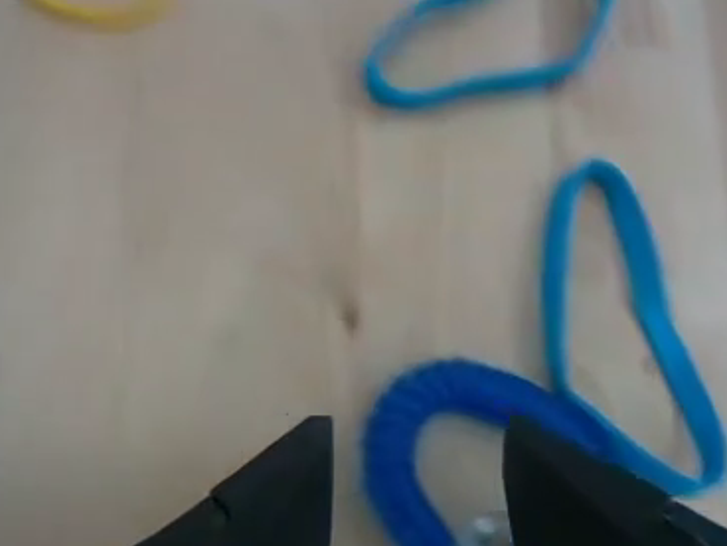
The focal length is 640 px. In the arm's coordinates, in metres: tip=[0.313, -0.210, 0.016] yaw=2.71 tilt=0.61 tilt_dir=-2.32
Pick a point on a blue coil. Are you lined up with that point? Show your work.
Blue coil: pixel (409, 475)
Where the gripper would land if lowered vertically: (391, 450)
Gap right in the picture ≈ 0.003 m
Gap up in the picture ≈ -0.005 m
Picture right, in the arm's axes = (cos(yaw), sin(yaw)) = (cos(2.71), sin(2.71)) = (-0.908, 0.418)
Picture up, in the arm's axes = (-sin(yaw), cos(yaw)) = (-0.418, -0.908)
Move = gap right × picture right + gap up × picture up = 0.003 × (-0.908, 0.418) + (-0.005) × (-0.418, -0.908) = (-0.001, 0.006) m
New position = tip + move = (0.313, -0.210) + (-0.001, 0.006) = (0.312, -0.204) m
Length of the move = √((-0.001)² + 0.006²) = 0.006 m
Lined up (within 0.02 m)? 0.006 < 0.02, so yes
